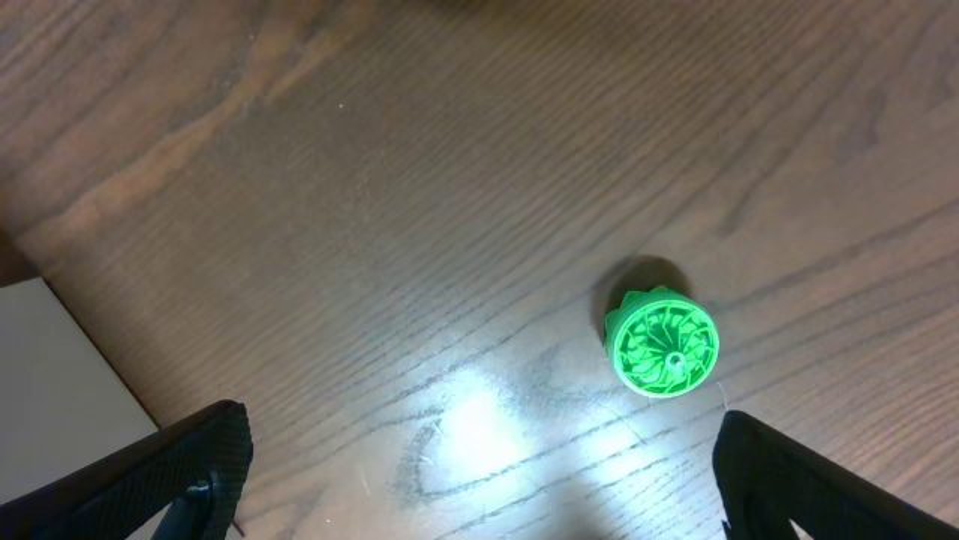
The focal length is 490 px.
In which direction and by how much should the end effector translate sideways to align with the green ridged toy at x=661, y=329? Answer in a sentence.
The lateral shift required before the jaws line up with the green ridged toy at x=661, y=329 is 3.4 in right.
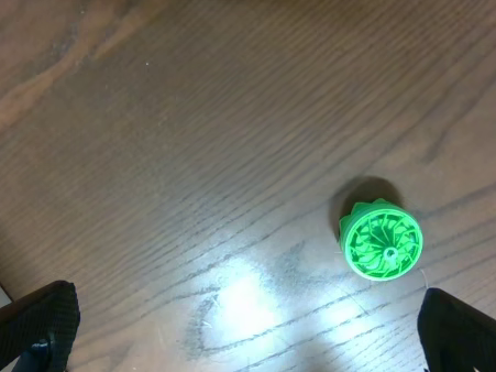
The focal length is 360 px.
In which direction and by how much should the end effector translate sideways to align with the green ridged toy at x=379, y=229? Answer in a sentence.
The lateral shift required before the jaws line up with the green ridged toy at x=379, y=229 is 3.4 in right.
